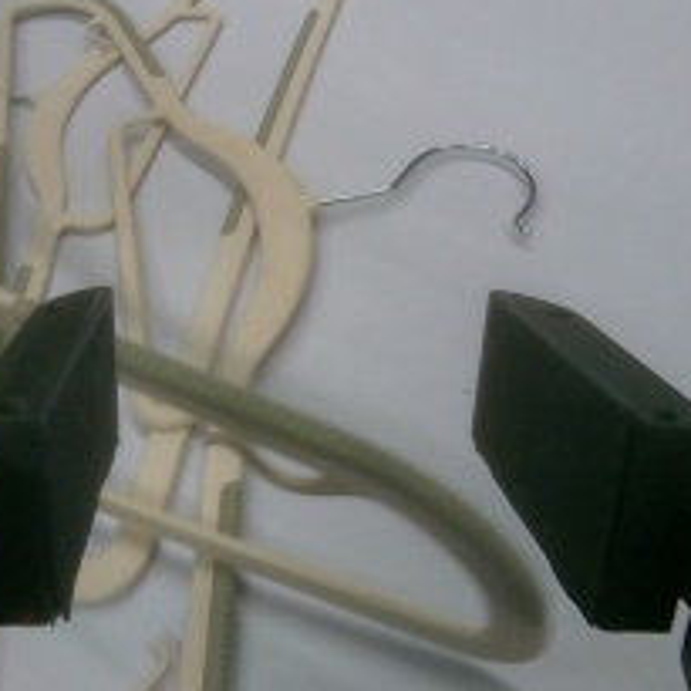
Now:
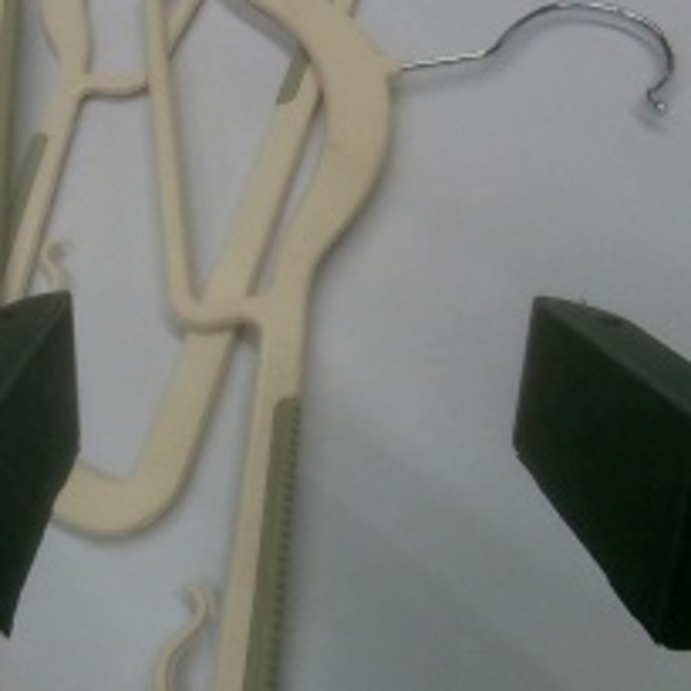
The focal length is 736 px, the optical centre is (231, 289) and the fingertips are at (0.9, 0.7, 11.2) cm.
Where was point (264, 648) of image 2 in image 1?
out of view
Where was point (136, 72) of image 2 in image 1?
[105, 210]
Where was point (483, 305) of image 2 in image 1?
[390, 398]
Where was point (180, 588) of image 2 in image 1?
[147, 642]
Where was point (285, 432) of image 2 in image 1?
[230, 510]
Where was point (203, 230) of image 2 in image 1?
[162, 345]
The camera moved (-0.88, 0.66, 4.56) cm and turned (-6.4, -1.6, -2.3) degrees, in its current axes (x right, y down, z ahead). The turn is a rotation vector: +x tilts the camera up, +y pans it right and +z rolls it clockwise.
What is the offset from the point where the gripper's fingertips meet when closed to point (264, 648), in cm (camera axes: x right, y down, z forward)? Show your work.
Match in image 1: out of view, so can't triangulate
Depth by eye ≈ 14.4 cm
Right of the camera = (x - centre x) · depth / focal length = (264 - 231) · 14.4 / 736 = 0.6 cm
Down from the camera = (y - centre y) · depth / focal length = (648 - 289) · 14.4 / 736 = 7.0 cm
From the fingertips = (right, down, depth) - fingertips = (0.6, 7.0, 14.4) - (0.9, 0.7, 11.2) = (-0.3, 6.3, 3.2) cm
Would the fingertips close on that exact spot? no
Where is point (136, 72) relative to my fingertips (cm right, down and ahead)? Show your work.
Match in image 1: (105, 210)
Lens distortion: small
Without the rotation = (105, 210) rotated by (6.4, 1.6, 2.3) degrees = (129, 121)
Disparity in y = 121 - 72 = 49 px
Pixels from centre = 121 - 289 = -168 px
Depth = (focal length · move down - pixels from centre · move ahead) / disparity = (736 · 0.66 - (-168) · 4.56) / 49 = (485.76 - (-766.08)) / 49 = 1251.84 / 49 = 25.5 cm
Right of the camera = (x - centre x) · depth / focal length = (136 - 231) · 25.5 / 736 = -3.3 cm
Down from the camera = (y - centre y) · depth / focal length = (72 - 289) · 25.5 / 736 = -7.5 cm
From the fingertips = (right, down, depth) - fingertips = (-3.3, -7.5, 25.5) - (0.9, 0.7, 11.2) = (-4.2, -8.2, 14.3) cm
Would the fingertips close on that exact spot? no
